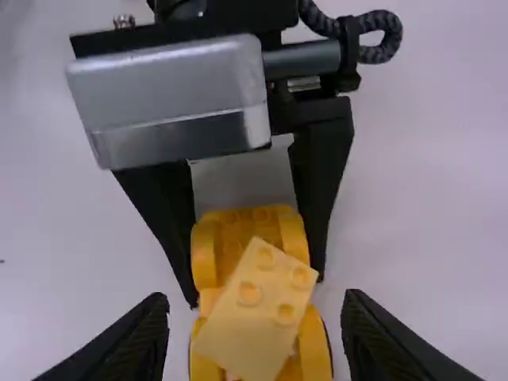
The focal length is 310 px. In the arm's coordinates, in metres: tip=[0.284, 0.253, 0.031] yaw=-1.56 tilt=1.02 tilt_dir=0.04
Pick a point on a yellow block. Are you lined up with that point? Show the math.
Yellow block: at (248, 335)
Going straight down, the gripper lands at: (261, 324)
Gap right in the picture: about -0.005 m
Gap up in the picture: about -0.004 m
Picture right, in the arm's axes = (cos(yaw), sin(yaw)) = (cos(-1.56), sin(-1.56)) = (0.011, -1.000)
Picture up, in the arm's axes = (-sin(yaw), cos(yaw)) = (1.000, 0.011)
Move = gap right * picture right + gap up * picture up = -0.005 * (0.011, -1.000) + (-0.004) * (1.000, 0.011) = (-0.004, 0.005) m
Goal = tip + move = (0.284, 0.253) + (-0.004, 0.005) = (0.280, 0.258) m
Distance to move = sqrt((-0.004)^2 + 0.005^2) = 0.006 m
Lined up (within 0.02 m)? 0.006 < 0.02, so yes
